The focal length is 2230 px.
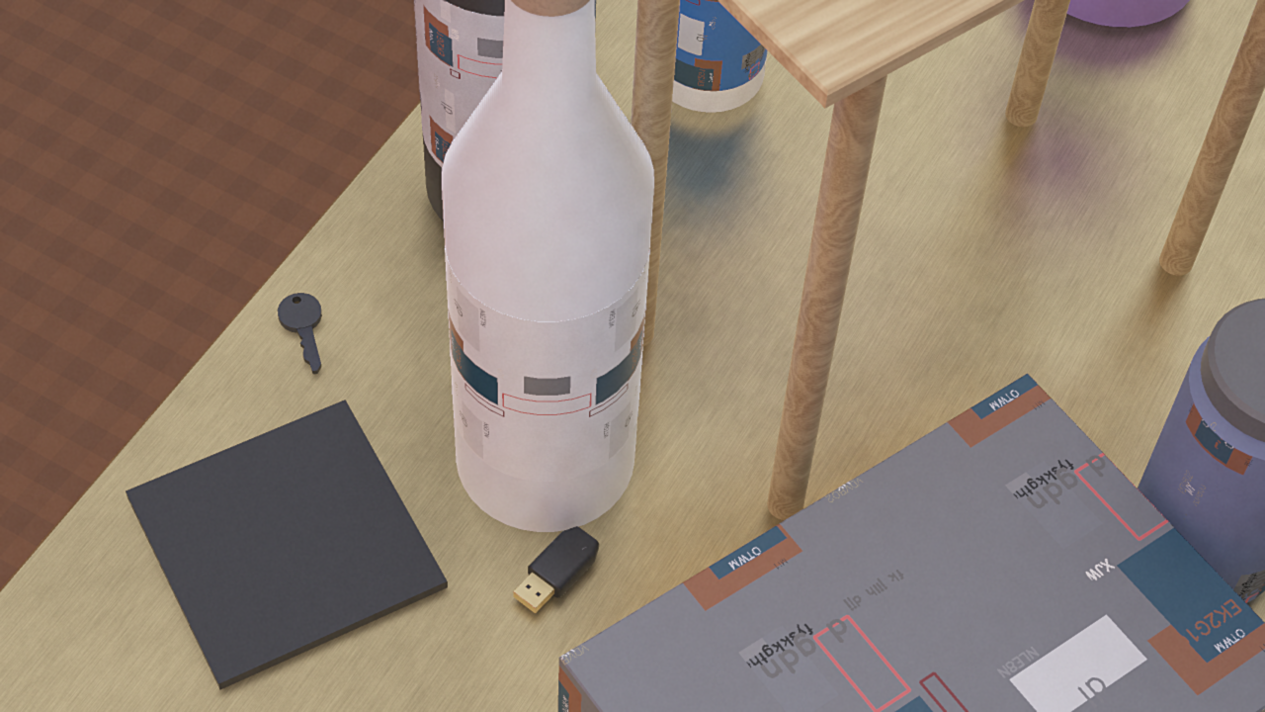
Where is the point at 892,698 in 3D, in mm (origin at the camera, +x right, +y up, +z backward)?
(95, -126, -818)

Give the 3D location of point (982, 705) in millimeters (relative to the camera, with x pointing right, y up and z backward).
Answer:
(128, -128, -817)

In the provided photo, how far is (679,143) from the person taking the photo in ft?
3.446

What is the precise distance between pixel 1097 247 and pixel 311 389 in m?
0.363

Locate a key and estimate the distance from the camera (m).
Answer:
(302, 323), 0.979 m

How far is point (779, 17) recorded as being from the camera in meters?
0.703

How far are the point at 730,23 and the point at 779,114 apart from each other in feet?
0.219

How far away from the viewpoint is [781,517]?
934 millimetres

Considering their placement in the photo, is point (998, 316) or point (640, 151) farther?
point (998, 316)

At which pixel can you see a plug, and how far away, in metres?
(557, 568), 0.907 metres

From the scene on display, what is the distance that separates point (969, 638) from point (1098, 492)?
8.6 cm

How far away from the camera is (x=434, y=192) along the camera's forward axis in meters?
1.010

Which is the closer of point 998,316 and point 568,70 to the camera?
point 568,70

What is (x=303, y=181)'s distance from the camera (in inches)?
81.48

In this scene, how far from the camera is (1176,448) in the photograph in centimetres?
85.7

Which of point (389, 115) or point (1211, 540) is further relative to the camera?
point (389, 115)

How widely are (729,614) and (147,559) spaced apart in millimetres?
248

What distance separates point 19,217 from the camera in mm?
2034

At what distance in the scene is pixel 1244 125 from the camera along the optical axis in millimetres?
932
